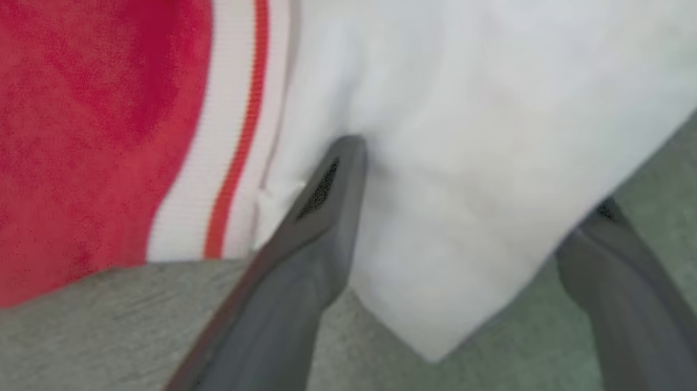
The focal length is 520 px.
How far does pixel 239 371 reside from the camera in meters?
0.071

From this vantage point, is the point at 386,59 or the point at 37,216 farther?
the point at 37,216

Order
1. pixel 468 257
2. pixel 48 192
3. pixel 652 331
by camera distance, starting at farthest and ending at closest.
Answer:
1. pixel 48 192
2. pixel 468 257
3. pixel 652 331

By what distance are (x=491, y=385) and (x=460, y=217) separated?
34 millimetres

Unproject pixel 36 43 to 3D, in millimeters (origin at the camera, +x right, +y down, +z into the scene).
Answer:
(-67, -34, 120)

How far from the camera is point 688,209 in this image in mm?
90

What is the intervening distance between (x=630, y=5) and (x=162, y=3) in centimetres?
9.7

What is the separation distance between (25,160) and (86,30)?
3.1cm

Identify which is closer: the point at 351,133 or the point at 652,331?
the point at 652,331

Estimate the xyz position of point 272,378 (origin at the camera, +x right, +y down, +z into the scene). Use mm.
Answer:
(-9, 23, 73)

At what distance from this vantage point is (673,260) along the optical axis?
0.301 ft

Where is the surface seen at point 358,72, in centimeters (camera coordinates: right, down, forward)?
(0.2, -2.5, 10.2)

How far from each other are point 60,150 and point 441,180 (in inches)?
3.23

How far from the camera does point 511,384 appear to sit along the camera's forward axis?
4.00 inches

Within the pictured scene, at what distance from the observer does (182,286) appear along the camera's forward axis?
12.0cm

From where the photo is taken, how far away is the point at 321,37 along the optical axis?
0.340 feet

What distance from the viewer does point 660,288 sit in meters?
0.065

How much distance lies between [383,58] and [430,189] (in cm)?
2.8

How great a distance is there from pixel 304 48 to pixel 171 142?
35 mm

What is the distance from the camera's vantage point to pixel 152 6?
11.3cm

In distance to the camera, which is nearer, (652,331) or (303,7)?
(652,331)

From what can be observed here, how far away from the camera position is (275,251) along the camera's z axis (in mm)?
84

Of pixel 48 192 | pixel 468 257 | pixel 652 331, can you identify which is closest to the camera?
pixel 652 331
